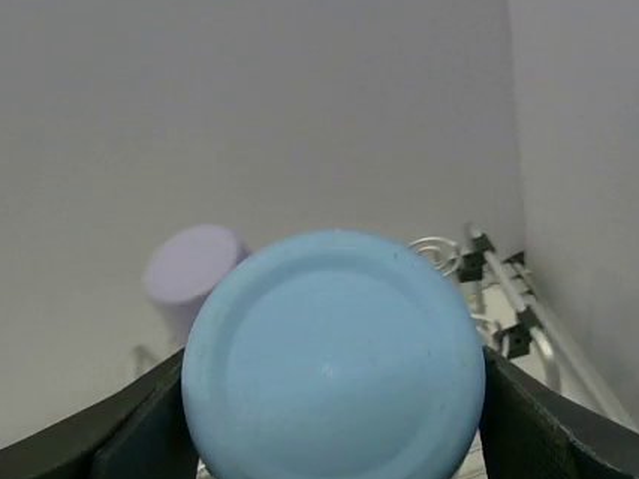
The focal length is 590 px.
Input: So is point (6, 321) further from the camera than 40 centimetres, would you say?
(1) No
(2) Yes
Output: (2)
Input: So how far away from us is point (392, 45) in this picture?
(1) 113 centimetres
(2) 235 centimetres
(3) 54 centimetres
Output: (3)
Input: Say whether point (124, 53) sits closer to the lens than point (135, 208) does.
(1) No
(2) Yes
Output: (2)
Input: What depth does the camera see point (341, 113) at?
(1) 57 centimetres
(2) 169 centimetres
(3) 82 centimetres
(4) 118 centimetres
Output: (1)
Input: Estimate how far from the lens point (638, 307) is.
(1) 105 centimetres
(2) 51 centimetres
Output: (2)
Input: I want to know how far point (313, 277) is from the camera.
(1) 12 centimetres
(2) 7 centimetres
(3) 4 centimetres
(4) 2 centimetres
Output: (1)
